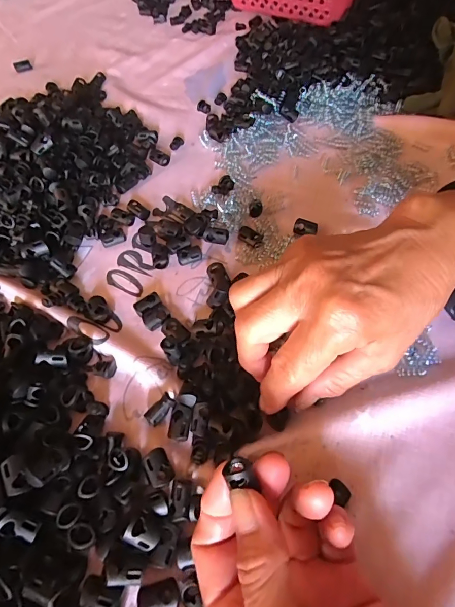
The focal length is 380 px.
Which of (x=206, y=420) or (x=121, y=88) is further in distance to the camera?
(x=121, y=88)

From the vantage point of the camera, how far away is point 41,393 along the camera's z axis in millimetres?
245

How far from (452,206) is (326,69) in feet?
0.857

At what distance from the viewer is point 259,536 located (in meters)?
0.166

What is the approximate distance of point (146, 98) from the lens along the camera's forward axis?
424mm

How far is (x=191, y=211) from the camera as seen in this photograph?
0.332 meters

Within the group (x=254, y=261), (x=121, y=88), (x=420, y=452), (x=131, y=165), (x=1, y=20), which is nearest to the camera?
(x=420, y=452)

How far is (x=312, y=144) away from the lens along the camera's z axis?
36.9cm

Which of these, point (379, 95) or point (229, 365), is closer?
point (229, 365)

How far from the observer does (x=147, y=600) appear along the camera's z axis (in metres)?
0.201

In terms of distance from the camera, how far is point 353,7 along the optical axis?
43.8 cm

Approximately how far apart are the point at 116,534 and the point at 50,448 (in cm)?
5.9

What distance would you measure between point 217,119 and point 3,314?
27.4 cm

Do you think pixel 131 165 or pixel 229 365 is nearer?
pixel 229 365

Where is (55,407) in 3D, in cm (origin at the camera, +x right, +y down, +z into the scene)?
(-10.3, 6.2, 24.0)

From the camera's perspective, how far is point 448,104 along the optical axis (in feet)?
1.219

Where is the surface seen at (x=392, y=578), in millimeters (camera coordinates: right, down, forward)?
(85, 140, 205)

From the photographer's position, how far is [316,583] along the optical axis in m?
0.188

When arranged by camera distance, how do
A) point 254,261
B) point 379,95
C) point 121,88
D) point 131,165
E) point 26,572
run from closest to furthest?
point 26,572
point 254,261
point 131,165
point 379,95
point 121,88

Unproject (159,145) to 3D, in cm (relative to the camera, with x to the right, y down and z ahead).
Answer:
(-7.1, -16.5, 38.4)

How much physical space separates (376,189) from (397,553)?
0.889 feet

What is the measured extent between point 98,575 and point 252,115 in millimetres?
380

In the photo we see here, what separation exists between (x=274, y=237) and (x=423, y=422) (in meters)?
0.171
